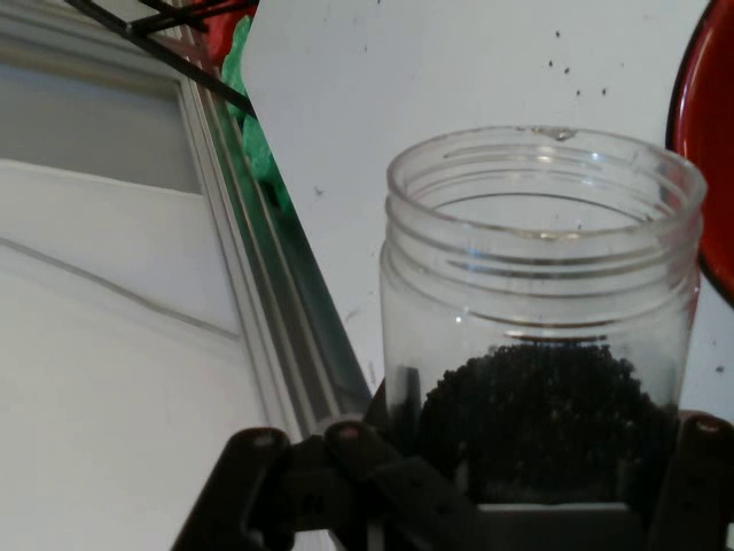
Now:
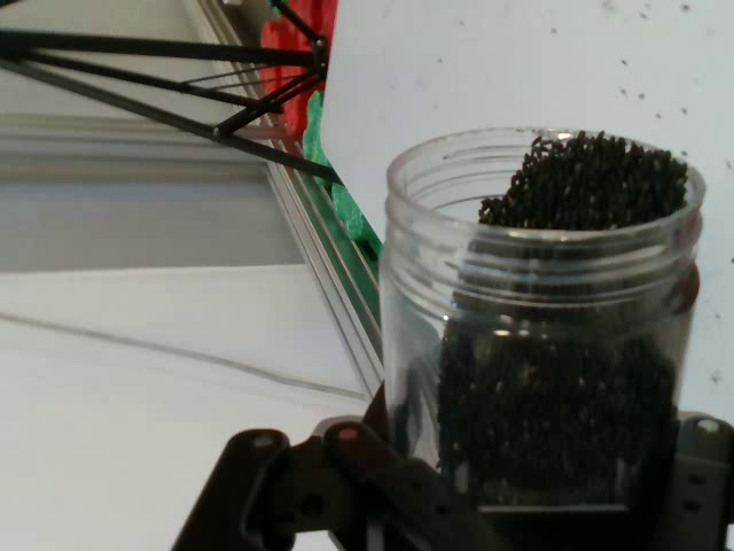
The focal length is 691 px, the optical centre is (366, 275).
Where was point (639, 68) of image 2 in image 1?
[572, 43]
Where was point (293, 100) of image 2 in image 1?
[220, 20]
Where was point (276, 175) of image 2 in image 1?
[188, 95]
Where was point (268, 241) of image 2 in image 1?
[167, 163]
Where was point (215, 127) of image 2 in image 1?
[128, 24]
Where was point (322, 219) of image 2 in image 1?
[228, 152]
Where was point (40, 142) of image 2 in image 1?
out of view
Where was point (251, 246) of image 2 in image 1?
[147, 164]
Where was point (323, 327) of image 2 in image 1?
[210, 262]
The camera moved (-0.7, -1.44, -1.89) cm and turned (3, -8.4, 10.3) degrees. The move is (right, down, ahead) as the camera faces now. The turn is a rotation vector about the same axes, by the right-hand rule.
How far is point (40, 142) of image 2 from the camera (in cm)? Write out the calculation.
In image 1: out of view, so can't triangulate
Estimated depth ~ 103.0 cm
